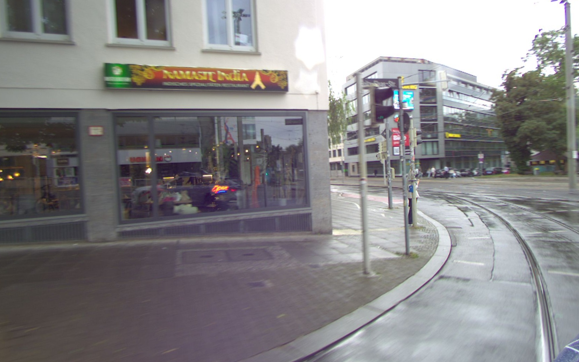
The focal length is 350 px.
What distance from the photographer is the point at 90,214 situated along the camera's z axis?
7.43m

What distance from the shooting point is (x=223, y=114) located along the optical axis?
323 inches

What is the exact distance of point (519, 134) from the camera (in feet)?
147

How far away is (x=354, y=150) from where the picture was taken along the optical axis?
73.7 m

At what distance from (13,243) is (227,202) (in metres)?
4.28

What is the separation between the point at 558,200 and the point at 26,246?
815 inches

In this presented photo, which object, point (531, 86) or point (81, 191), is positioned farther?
point (531, 86)

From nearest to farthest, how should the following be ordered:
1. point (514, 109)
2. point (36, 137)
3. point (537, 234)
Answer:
point (537, 234) < point (36, 137) < point (514, 109)

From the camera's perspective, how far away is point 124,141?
1306 centimetres

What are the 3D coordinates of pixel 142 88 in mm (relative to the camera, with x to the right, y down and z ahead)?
(-3184, -1934, 7580)

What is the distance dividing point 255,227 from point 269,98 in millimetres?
3034

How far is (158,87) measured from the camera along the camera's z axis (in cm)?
760

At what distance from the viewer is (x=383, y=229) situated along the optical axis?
9.75m

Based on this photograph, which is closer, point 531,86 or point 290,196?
point 290,196

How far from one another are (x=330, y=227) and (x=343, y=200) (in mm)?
10775

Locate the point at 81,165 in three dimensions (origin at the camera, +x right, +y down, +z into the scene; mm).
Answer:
(-4342, -311, 7368)

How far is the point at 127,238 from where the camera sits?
7661 mm

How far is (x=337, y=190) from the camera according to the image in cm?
3067

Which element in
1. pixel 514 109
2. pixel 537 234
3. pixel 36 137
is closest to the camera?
pixel 537 234

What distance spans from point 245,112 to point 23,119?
4741mm

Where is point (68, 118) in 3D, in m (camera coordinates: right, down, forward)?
(-4.92, -1.34, 7.83)

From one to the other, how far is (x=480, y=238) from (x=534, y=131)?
40.9m

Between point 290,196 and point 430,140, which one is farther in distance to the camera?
point 430,140
